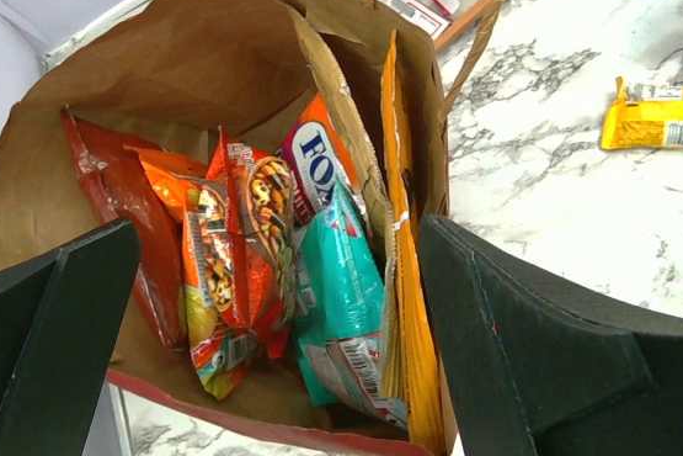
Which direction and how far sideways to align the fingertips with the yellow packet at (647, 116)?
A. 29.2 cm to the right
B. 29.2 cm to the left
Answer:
A. 29.2 cm to the right
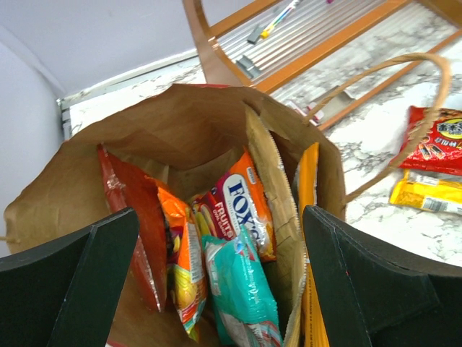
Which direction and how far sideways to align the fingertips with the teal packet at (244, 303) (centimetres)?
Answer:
1.6 cm to the right
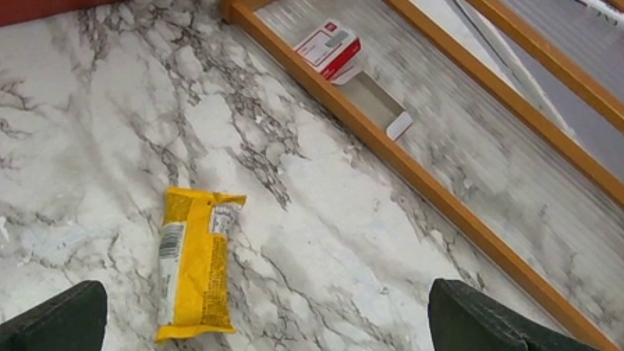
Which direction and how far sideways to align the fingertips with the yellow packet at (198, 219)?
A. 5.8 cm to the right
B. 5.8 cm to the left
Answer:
B. 5.8 cm to the left
